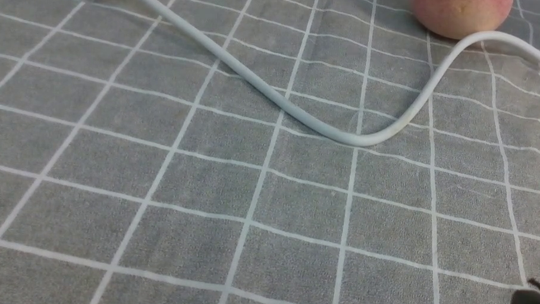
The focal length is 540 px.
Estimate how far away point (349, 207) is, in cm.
27.7
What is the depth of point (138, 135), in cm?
26.5
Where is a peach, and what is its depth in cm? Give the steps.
Position in the image: (461, 0)
Endpoints: (410, 5), (512, 5)
Size in pixels = 512 − 410 = 102 px
True size ≈ 7.6 cm
Distance from the camera = focal length × true size ÷ size in pixels = 540 × 7.6 ÷ 102 = 40.2 cm
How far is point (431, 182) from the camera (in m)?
0.313
